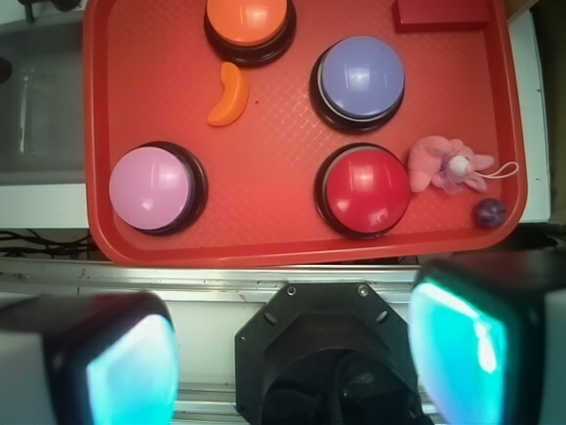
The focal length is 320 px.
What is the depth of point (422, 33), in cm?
31.3
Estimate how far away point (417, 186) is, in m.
0.297
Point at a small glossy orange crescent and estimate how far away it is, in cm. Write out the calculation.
Pixel: (229, 96)
Endpoints: (222, 126), (238, 67)
Size in pixels = √((238 − 222)² + (126 − 67)²) = 61 px
Real size ≈ 5.5 cm
Depth = focal length × real size / size in pixels = 320 × 5.5 / 61 = 28.9 cm
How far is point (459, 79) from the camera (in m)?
0.313
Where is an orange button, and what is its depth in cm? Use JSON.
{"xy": [249, 10], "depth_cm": 27.1}
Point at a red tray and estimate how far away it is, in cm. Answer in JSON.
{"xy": [284, 221], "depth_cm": 30.5}
